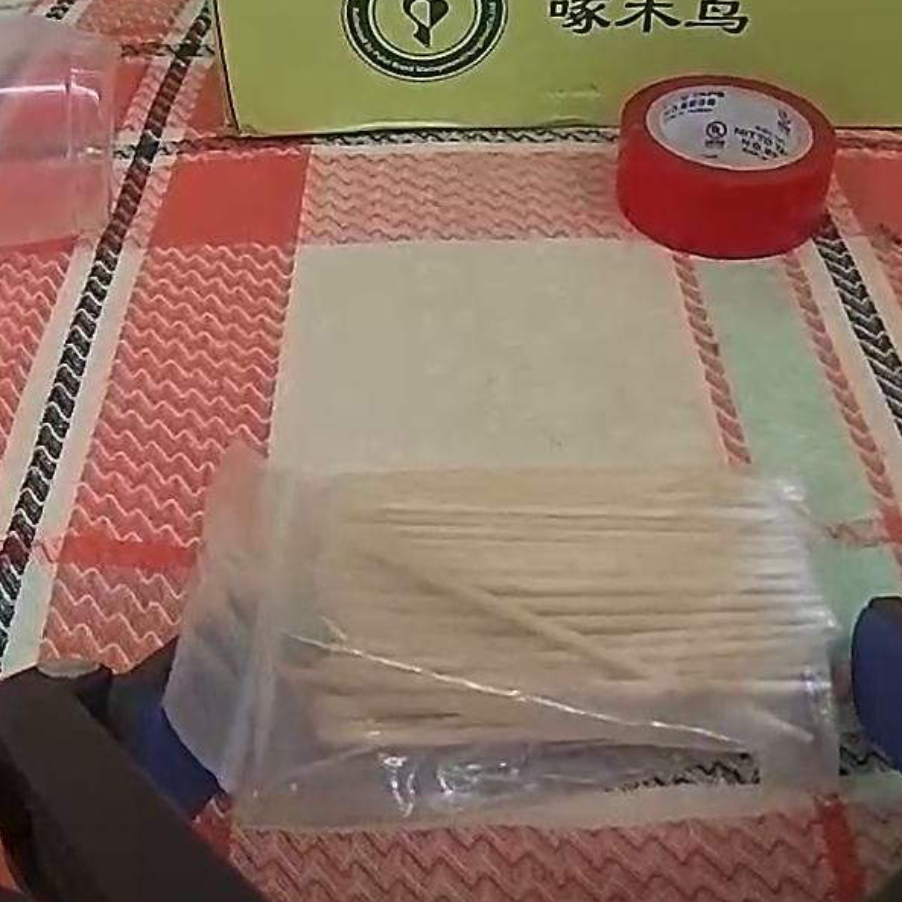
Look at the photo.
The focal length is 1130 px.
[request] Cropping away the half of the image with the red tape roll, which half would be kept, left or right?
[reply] left
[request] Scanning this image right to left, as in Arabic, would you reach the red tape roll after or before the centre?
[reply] before
